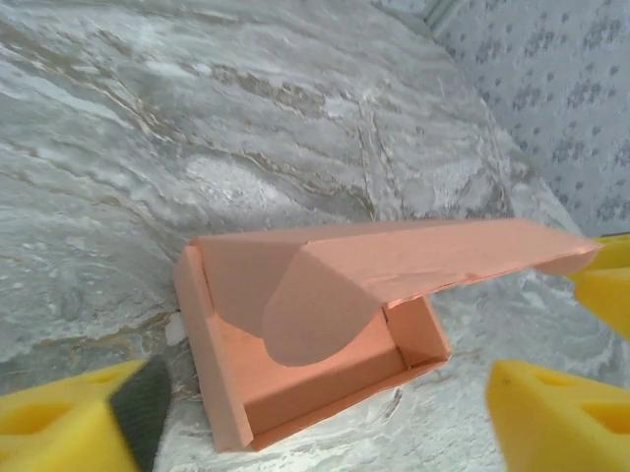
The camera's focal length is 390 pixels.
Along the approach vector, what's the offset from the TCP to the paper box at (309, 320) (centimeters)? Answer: 1.8 centimeters.
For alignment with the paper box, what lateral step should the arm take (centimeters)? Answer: Left by 0.4 centimeters.
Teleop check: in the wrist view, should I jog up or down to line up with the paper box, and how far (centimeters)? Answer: Up by 0.4 centimeters.
